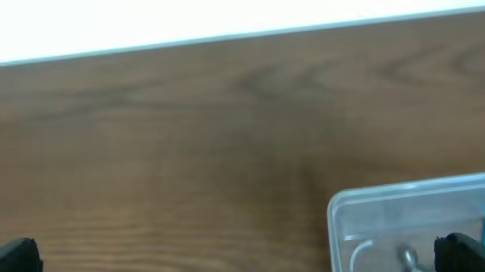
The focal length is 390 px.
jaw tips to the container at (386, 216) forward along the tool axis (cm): 23.2
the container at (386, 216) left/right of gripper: right
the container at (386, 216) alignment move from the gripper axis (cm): right 13.6, then down 18.7
